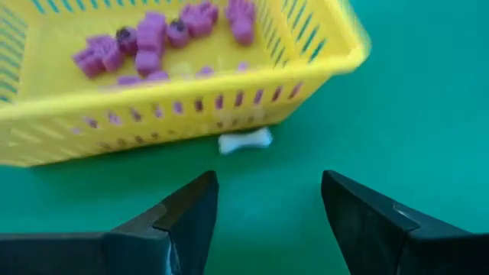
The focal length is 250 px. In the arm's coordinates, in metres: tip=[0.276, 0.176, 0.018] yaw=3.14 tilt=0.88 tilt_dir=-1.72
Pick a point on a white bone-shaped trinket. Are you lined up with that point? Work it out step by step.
White bone-shaped trinket: pixel (244, 141)
Going straight down, the gripper lands at: (262, 192)
Error right in the picture ≈ -0.009 m
Error up in the picture ≈ 0.025 m
Picture right, in the arm's axes = (cos(yaw), sin(yaw)) = (cos(3.14), sin(3.14)) = (-1.000, 0.002)
Picture up, in the arm's axes = (-sin(yaw), cos(yaw)) = (-0.002, -1.000)
Move = error right * picture right + error up * picture up = -0.009 * (-1.000, 0.002) + 0.025 * (-0.002, -1.000) = (0.009, -0.025) m
New position = tip + move = (0.276, 0.176) + (0.009, -0.025) = (0.285, 0.151) m
Distance to move = sqrt(0.009^2 + (-0.025)^2) = 0.027 m
Lined up (within 0.02 m)? 0.027 >= 0.02, so no
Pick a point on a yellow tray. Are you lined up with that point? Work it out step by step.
Yellow tray: pixel (321, 64)
Going straight down, the gripper lands at: (262, 192)
Error right in the picture ≈ 0.007 m
Error up in the picture ≈ 0.025 m
Picture right, in the arm's axes = (cos(yaw), sin(yaw)) = (cos(3.14), sin(3.14)) = (-1.000, 0.002)
Picture up, in the arm's axes = (-sin(yaw), cos(yaw)) = (-0.002, -1.000)
Move = error right * picture right + error up * picture up = 0.007 * (-1.000, 0.002) + 0.025 * (-0.002, -1.000) = (-0.007, -0.025) m
New position = tip + move = (0.276, 0.176) + (-0.007, -0.025) = (0.269, 0.151) m
Distance to move = sqrt((-0.007)^2 + (-0.025)^2) = 0.026 m
Lined up (within 0.02 m)? 0.026 >= 0.02, so no
